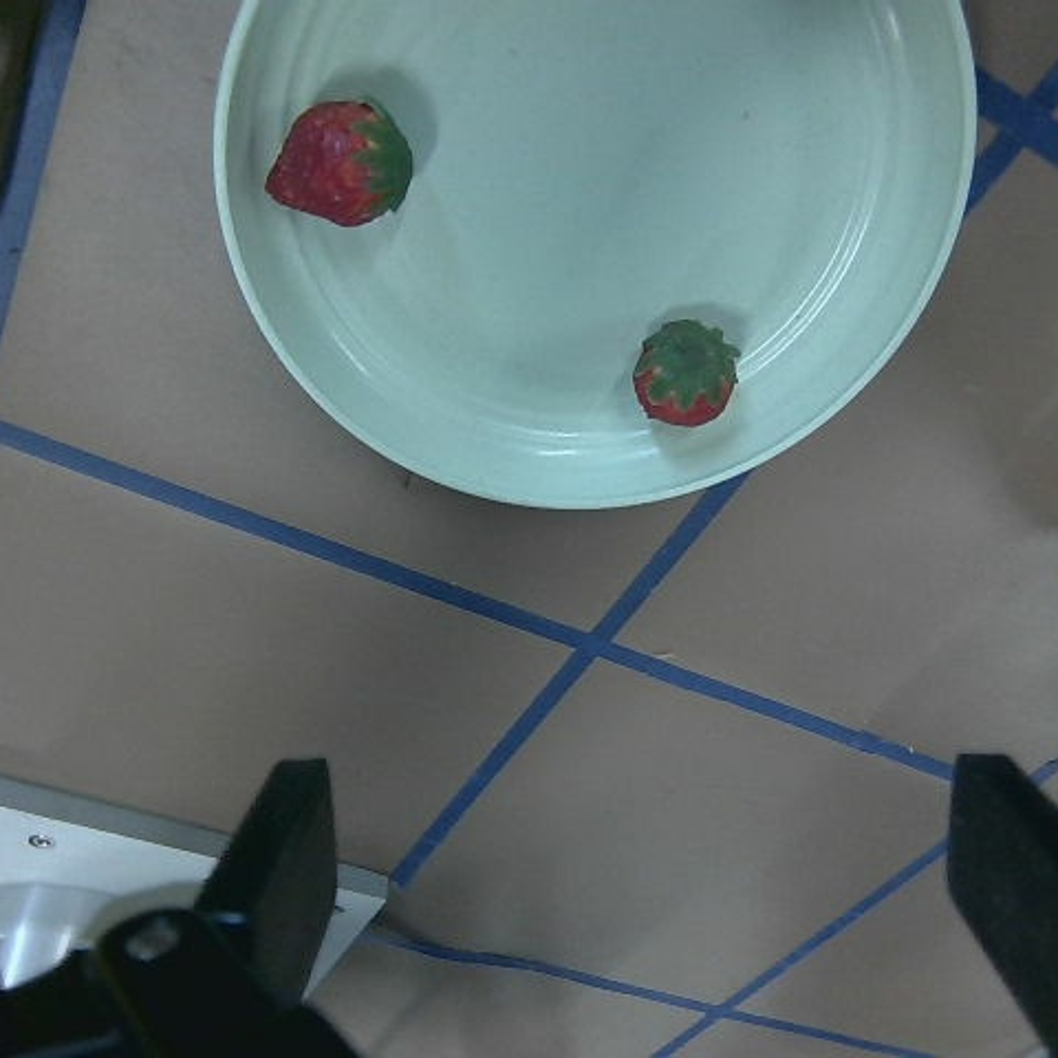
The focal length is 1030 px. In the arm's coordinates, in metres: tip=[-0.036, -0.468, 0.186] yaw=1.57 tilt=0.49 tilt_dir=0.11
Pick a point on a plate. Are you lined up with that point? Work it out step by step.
Plate: at (746, 166)
Spot straight below the gripper: (572, 261)
Offset right in the picture ≈ 0.049 m
Offset up in the picture ≈ 0.025 m
Picture right, in the arm's axes = (cos(yaw), sin(yaw)) = (cos(1.57), sin(1.57)) = (0.001, 1.000)
Picture up, in the arm's axes = (-sin(yaw), cos(yaw)) = (-1.000, 0.001)
Move = offset right × picture right + offset up × picture up = 0.049 × (0.001, 1.000) + 0.025 × (-1.000, 0.001) = (-0.025, 0.049) m
Goal = tip + move = (-0.036, -0.468) + (-0.025, 0.049) = (-0.061, -0.419) m
Distance to move = √((-0.025)² + 0.049²) = 0.055 m
Lined up (within 0.02 m)? 0.055 ≥ 0.02, so no
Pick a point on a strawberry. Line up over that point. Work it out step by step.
Strawberry: at (342, 166)
Spot straight below the gripper: (572, 261)
Offset right in the picture ≈ -0.056 m
Offset up in the picture ≈ 0.040 m
Picture right, in the arm's axes = (cos(yaw), sin(yaw)) = (cos(1.57), sin(1.57)) = (0.001, 1.000)
Picture up, in the arm's axes = (-sin(yaw), cos(yaw)) = (-1.000, 0.001)
Move = offset right × picture right + offset up × picture up = -0.056 × (0.001, 1.000) + 0.040 × (-1.000, 0.001) = (-0.040, -0.056) m
Goal = tip + move = (-0.036, -0.468) + (-0.040, -0.056) = (-0.076, -0.524) m
Distance to move = √((-0.040)² + (-0.056)²) = 0.069 m
Lined up before the move (within 0.02 m)? 0.069 ≥ 0.02, so no
